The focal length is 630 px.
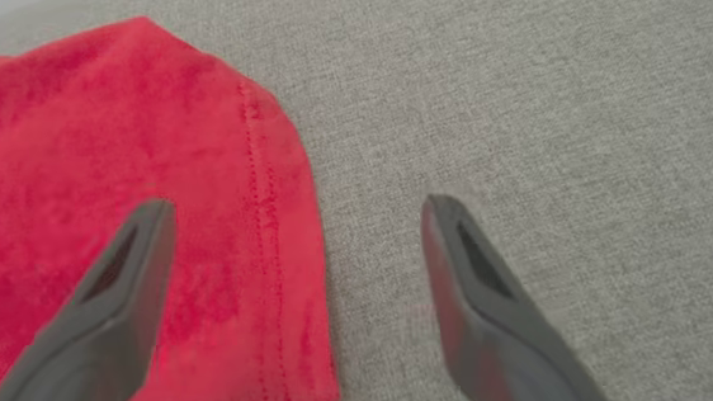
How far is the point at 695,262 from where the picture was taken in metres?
0.146

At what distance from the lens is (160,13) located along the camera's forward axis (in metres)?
0.281

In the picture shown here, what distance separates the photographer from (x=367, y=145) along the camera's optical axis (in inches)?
7.54

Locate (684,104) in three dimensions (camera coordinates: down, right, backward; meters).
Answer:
(-0.027, 0.090, -0.175)

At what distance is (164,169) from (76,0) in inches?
7.60

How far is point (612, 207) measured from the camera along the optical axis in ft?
0.523

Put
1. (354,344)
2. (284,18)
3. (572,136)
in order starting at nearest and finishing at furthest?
(354,344) → (572,136) → (284,18)

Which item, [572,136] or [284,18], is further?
[284,18]

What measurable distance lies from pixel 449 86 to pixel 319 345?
0.094 meters

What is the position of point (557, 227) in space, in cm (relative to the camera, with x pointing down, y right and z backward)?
(0.7, 5.1, -16.0)

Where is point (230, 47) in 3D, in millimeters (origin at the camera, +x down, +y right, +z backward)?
(-61, -50, -244)

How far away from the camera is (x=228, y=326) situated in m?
0.165

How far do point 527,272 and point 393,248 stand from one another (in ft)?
0.114

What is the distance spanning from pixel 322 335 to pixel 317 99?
8.7 cm

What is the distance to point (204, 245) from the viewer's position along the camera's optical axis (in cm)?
18.1

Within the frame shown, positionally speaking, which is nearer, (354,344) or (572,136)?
(354,344)

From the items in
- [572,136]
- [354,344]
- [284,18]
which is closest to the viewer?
[354,344]

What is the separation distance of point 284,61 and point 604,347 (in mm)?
147

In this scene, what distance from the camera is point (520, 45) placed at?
203 millimetres

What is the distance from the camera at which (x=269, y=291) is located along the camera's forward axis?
6.69 inches

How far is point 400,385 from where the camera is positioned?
144mm
